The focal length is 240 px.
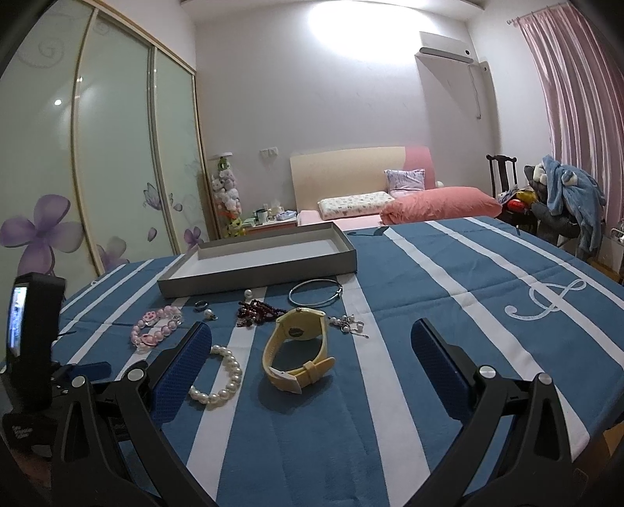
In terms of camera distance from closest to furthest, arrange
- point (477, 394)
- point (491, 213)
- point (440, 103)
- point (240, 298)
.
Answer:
point (477, 394) < point (240, 298) < point (491, 213) < point (440, 103)

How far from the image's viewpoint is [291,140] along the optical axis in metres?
2.186

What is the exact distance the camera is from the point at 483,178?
7.573ft

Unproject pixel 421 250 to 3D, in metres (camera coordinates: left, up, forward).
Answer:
(-0.196, 0.005, 0.399)

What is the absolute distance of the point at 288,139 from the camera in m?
2.180

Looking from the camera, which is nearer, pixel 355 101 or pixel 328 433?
pixel 328 433

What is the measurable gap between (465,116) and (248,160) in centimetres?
255.2

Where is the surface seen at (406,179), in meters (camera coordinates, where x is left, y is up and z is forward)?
(-0.920, 0.718, 2.140)

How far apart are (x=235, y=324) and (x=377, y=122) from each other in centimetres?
246.4

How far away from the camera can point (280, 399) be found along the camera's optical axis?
0.529ft

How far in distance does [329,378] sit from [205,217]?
2317 millimetres

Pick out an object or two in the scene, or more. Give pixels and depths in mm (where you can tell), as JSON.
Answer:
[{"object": "yellow watch", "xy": [298, 353], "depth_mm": 212}, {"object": "cloth", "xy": [448, 296], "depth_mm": 253}, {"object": "tray", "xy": [257, 265]}, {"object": "pearl bracelet", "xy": [222, 376]}]

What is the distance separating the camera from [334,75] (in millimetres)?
1964

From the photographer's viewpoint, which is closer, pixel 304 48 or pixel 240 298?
pixel 240 298

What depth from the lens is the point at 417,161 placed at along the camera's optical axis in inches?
86.06

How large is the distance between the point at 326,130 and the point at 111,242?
6.771 ft

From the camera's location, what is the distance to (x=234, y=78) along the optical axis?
6.339ft

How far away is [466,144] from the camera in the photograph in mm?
2187
